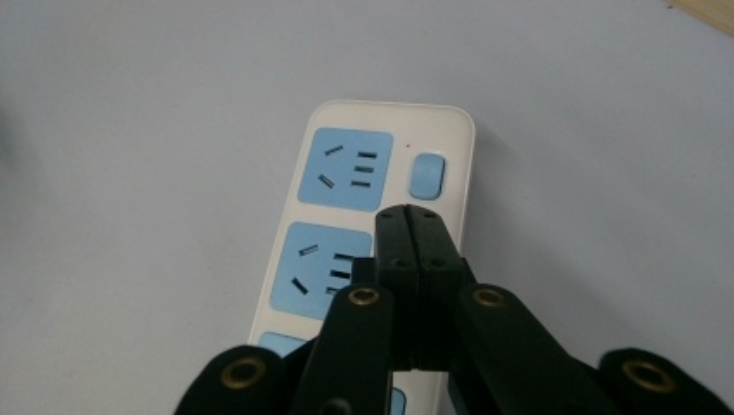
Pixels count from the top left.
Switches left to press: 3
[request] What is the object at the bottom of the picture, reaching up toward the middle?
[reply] A black gripper
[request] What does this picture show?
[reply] A black robotic gripper is positioned over a white and blue power strip on a pale surface.
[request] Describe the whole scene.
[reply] A white power strip with light blue socket panels and a blue switch lies on a plain, pale grey surface. A black gripper with its jaws closed extends from the bottom and covers part of the strip. A bit of light wood-coloured material is visible in the top right corner.
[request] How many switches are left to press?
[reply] 3 switches
[request] How far does the strip @ (381, 163) lie from the point of view of this shot?
[reply] 14.9 centimetres
[request] Find the real distance, not the image one, between the blue switch @ (424, 175) and the strip @ (381, 163).
[reply] 1.8 centimetres
[request] I'd like to know the distance between the surface at (199, 230) and the surface at (33, 139).
[reply] 15.1 centimetres
